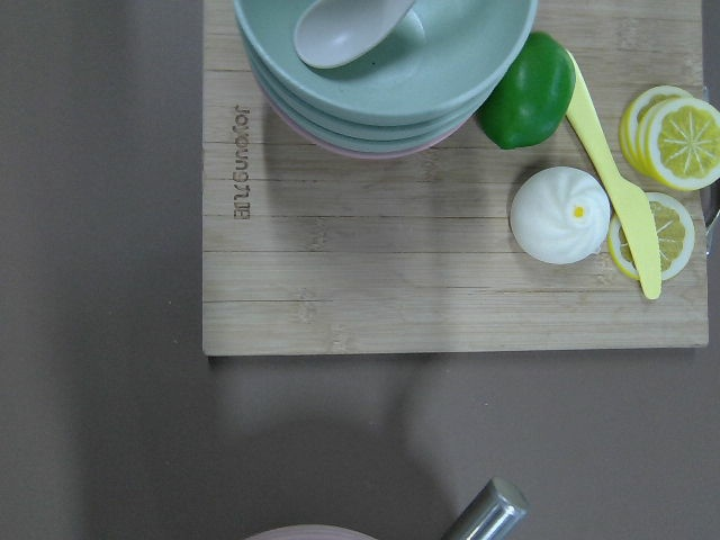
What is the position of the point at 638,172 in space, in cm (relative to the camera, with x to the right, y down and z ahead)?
(18.4, -6.4, 34.5)

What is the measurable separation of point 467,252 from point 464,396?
0.097m

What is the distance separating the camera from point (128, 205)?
332mm

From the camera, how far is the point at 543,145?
338 millimetres

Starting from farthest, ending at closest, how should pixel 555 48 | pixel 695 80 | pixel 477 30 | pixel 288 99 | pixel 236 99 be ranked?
pixel 695 80 → pixel 236 99 → pixel 555 48 → pixel 477 30 → pixel 288 99

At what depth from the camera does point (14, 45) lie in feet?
1.073

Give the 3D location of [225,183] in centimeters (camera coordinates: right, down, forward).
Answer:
(-8.4, -5.2, 32.1)

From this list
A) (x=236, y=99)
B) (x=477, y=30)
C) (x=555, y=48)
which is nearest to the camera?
(x=477, y=30)

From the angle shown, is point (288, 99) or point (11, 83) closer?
point (288, 99)

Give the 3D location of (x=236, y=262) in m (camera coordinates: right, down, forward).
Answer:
(-0.077, -0.003, 0.322)

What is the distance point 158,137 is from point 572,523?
0.376 meters

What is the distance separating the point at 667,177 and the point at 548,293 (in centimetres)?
10.5

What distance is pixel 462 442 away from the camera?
1.139 ft

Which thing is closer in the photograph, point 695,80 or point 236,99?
point 236,99

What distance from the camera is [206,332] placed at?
32.0cm

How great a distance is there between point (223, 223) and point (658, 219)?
281 millimetres

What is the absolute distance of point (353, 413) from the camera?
342 mm

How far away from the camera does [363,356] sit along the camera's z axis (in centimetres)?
34.3

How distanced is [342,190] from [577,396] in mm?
210

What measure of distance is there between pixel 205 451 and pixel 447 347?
0.556 ft

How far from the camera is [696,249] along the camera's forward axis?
34.9 cm

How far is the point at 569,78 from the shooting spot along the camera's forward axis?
0.297 meters

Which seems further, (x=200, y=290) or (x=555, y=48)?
(x=200, y=290)
